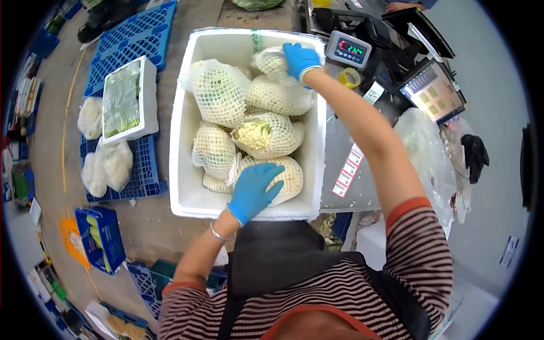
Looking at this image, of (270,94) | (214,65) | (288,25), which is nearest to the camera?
(214,65)

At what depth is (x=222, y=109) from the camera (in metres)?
0.436

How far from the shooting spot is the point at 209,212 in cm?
47.5

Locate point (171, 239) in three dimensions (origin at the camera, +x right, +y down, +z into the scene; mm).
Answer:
(-919, 670, 1371)

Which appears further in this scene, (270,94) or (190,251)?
(270,94)

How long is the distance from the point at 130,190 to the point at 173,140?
120.9 cm

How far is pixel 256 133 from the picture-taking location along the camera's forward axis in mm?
482

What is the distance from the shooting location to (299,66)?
35.5 centimetres

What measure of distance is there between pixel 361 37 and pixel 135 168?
1.813m

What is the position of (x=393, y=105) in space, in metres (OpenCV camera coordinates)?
(0.691, -0.345, 0.731)

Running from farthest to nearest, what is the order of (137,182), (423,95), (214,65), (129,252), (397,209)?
(129,252) → (137,182) → (423,95) → (214,65) → (397,209)

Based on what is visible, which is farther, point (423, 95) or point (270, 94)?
point (423, 95)

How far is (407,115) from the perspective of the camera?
61.3 centimetres

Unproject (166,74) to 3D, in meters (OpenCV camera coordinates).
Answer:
(-0.999, -0.918, 1.302)

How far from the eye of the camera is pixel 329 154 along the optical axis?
2.185ft

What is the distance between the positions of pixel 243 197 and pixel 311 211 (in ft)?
0.802

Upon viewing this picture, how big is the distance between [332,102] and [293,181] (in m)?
0.280

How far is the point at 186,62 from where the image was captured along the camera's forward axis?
0.414m

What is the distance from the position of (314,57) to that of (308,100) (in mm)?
146

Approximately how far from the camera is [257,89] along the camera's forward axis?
483 millimetres

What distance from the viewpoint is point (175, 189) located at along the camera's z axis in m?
0.442

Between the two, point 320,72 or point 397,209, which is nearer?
point 397,209

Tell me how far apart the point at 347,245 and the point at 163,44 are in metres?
2.342
